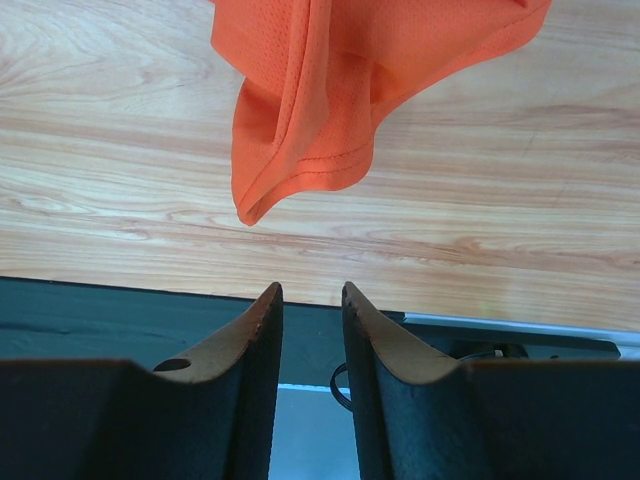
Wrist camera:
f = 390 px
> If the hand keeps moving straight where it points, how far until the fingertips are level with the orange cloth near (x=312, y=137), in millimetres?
21 mm
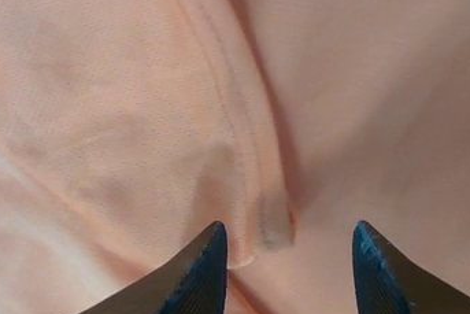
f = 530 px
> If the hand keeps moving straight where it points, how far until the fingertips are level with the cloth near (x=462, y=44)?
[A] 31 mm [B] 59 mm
A
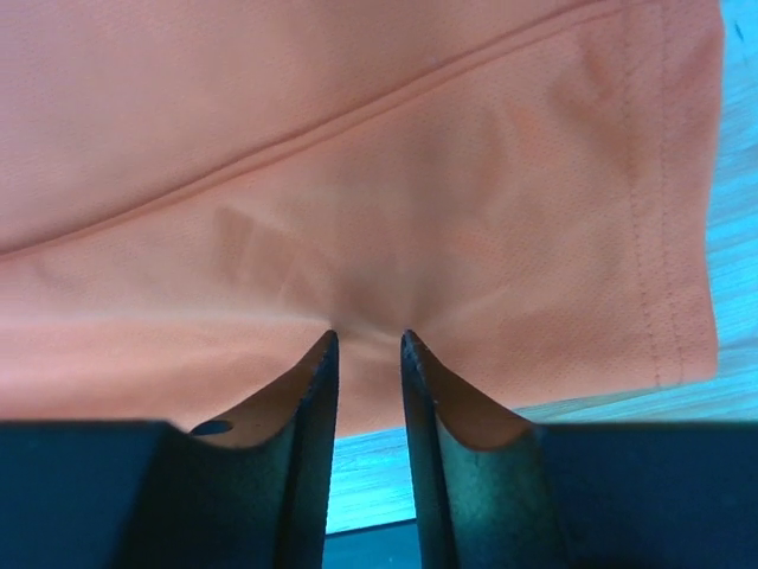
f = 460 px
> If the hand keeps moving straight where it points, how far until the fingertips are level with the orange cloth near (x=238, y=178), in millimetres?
19 mm
